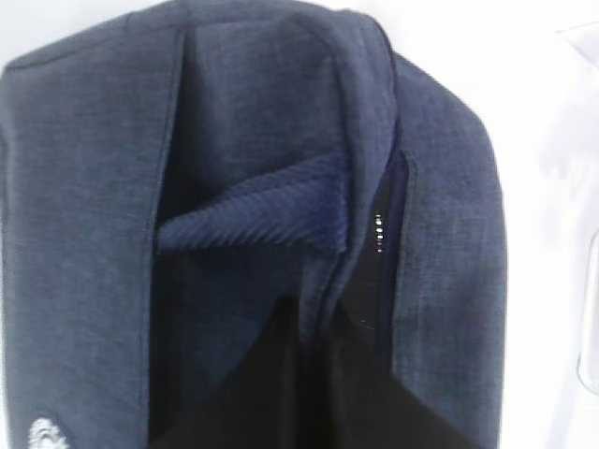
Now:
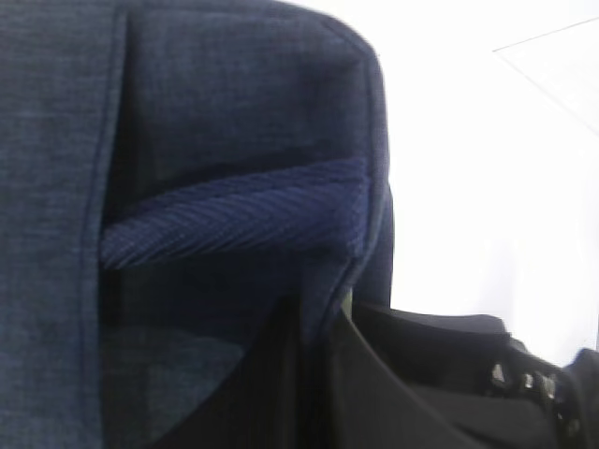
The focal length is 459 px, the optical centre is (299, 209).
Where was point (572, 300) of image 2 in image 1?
out of view
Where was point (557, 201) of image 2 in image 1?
out of view
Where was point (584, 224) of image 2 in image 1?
out of view
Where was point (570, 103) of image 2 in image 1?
out of view
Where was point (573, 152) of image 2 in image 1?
out of view
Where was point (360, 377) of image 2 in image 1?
on the gripper
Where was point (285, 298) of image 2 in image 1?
on the gripper
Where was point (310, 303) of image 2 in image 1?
on the gripper
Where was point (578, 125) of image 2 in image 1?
out of view
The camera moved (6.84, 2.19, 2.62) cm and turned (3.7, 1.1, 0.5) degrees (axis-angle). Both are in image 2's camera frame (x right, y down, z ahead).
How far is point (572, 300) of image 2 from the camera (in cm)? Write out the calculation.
Match in image 1: out of view, so can't triangulate
Estimated depth ~ 61.7 cm
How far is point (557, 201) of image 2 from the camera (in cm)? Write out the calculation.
Match in image 1: out of view, so can't triangulate
Estimated depth ~ 60.0 cm
